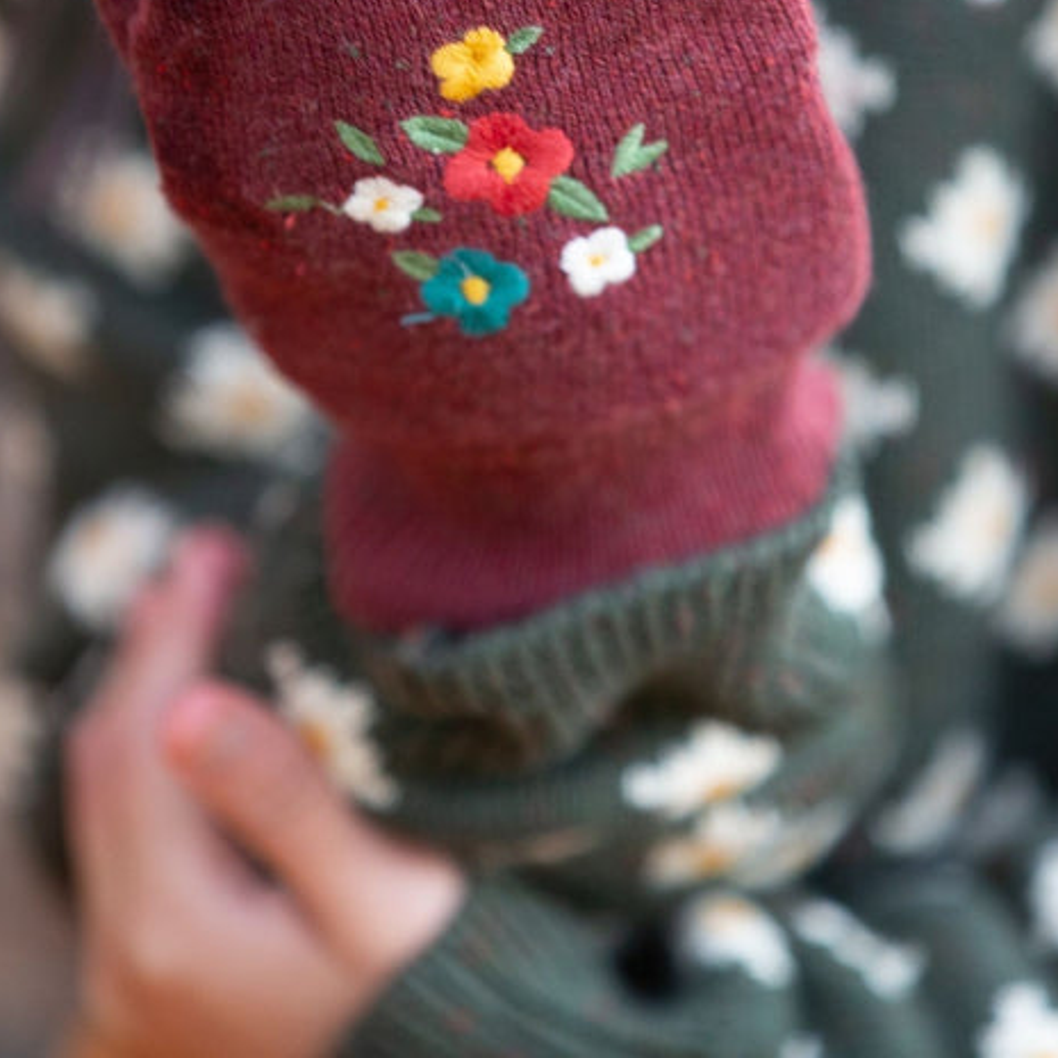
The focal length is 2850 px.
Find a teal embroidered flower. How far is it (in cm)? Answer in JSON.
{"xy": [476, 290], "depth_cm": 44.0}
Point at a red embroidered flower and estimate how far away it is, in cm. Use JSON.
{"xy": [508, 164], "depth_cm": 42.2}
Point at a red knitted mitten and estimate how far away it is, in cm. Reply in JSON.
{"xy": [501, 169], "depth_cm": 42.3}
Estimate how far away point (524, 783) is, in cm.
52.0
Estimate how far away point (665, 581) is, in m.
0.488
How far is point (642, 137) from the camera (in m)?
0.429
